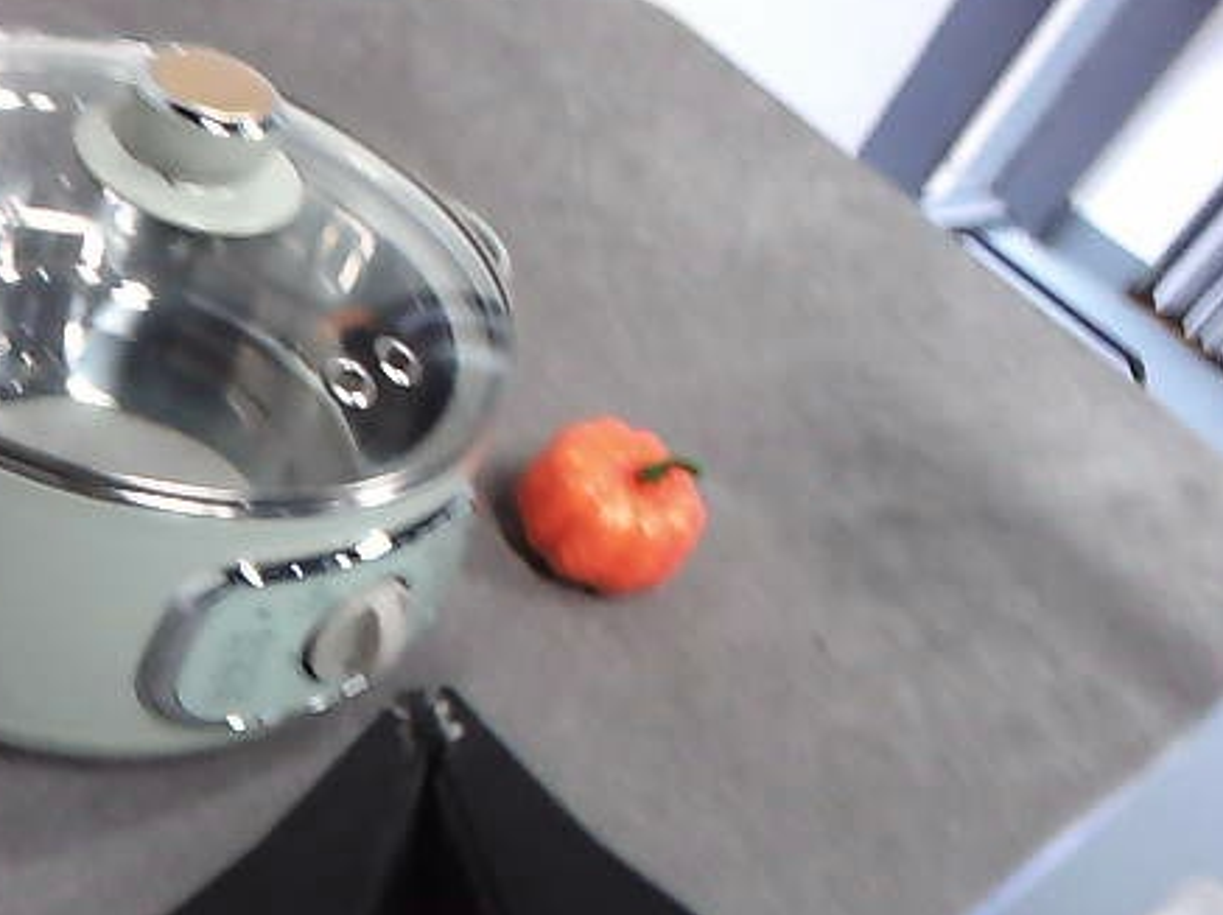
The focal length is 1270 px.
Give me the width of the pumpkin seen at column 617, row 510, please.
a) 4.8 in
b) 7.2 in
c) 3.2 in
c
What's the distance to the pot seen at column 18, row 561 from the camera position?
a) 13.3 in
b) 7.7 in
a
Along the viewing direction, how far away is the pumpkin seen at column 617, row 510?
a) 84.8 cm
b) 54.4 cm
b
